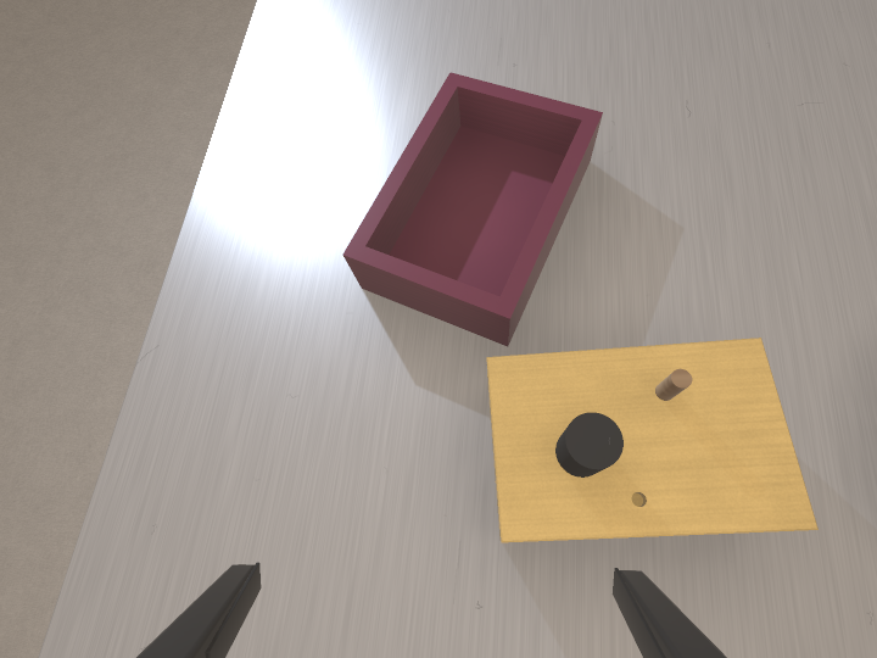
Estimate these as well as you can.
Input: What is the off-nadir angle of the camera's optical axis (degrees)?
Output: 22
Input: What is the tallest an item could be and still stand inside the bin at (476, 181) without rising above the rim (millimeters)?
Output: 26
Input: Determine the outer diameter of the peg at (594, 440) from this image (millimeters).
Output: 16
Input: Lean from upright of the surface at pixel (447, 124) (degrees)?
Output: 0
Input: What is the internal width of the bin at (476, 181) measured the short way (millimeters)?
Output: 64
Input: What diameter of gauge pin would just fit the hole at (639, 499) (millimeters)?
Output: 5
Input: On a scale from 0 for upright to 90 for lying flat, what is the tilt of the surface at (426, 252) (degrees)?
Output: 90
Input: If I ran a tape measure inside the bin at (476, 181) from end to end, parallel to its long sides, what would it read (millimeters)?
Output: 98
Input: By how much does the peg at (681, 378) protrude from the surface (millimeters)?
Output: 17
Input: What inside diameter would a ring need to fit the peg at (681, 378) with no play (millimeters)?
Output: 6
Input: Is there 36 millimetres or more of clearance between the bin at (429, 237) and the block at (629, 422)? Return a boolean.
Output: false
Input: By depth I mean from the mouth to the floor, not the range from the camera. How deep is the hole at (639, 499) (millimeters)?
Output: 4
